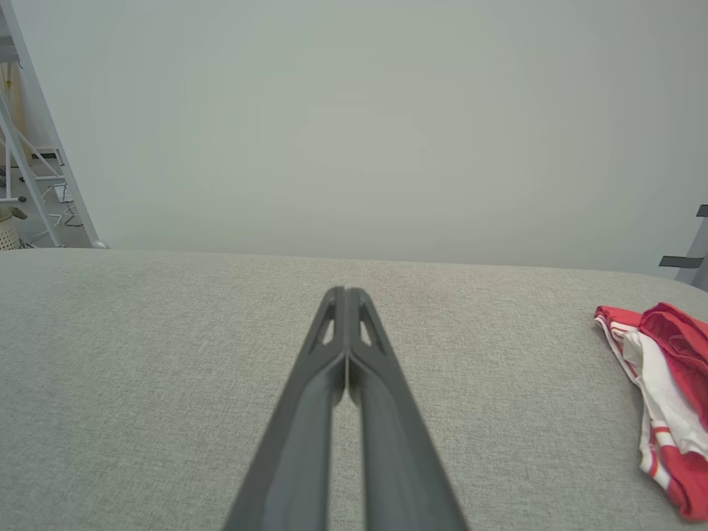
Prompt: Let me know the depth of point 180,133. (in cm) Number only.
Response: 65.6

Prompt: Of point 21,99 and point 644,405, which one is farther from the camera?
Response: point 21,99

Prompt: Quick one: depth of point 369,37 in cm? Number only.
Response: 53.2

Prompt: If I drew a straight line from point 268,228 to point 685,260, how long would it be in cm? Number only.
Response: 75.3

